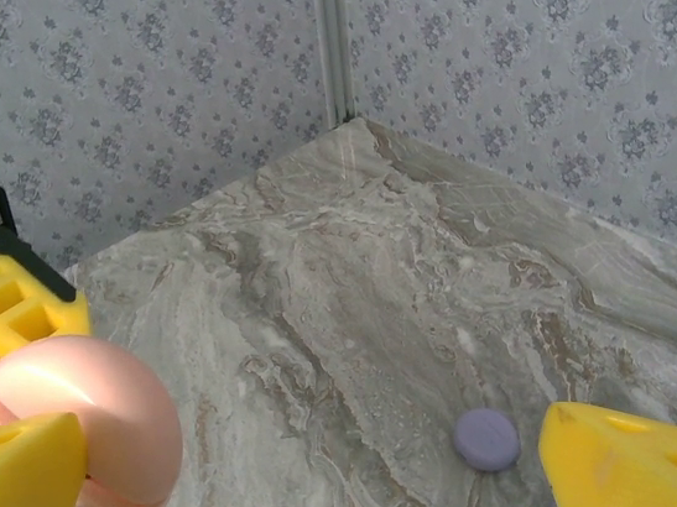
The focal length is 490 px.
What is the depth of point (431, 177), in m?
0.692
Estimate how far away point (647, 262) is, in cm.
51.7
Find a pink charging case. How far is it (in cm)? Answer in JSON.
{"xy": [94, 427], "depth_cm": 9.6}
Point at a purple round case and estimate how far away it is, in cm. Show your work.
Location: (487, 438)
Edge pixels: (453, 440), (519, 440)
Apparent size = 519 - 453 = 66 px
Actual size ≈ 5.0 cm
Distance from the camera = focal length * actual size / apparent size = 490 * 5.0 / 66 = 37.1 cm
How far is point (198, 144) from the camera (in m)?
0.769
